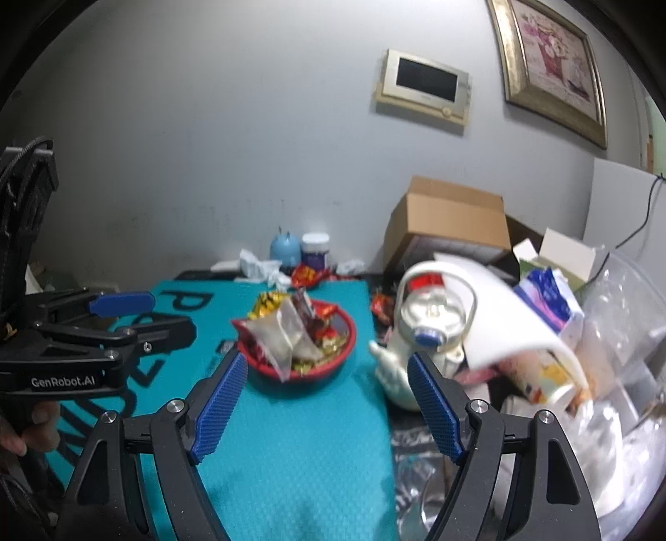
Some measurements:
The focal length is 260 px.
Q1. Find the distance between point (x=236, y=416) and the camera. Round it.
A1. ~30 cm

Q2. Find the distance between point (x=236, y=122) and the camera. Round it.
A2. ~54 cm

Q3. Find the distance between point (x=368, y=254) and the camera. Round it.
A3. ~68 cm

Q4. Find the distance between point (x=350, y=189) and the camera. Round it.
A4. ~61 cm

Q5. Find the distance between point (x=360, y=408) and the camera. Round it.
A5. ~31 cm

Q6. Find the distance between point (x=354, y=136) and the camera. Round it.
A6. ~55 cm

